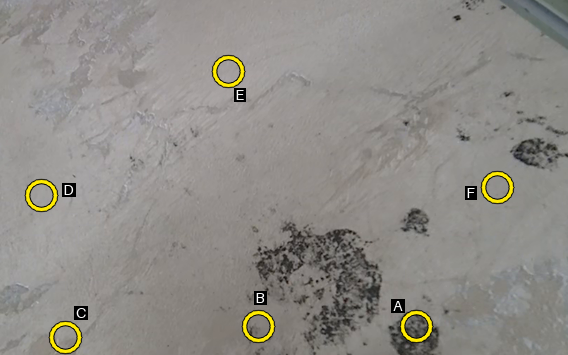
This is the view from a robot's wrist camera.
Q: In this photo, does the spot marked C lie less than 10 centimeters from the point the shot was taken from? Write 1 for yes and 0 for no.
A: 0
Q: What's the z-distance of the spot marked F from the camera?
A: 21.9 centimeters
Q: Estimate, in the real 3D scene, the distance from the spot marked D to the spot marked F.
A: 22.7 centimeters
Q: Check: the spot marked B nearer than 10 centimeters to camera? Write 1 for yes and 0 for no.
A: 0
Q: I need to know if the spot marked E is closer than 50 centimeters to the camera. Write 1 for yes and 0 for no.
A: 1
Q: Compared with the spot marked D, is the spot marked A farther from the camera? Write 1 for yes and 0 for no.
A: 0
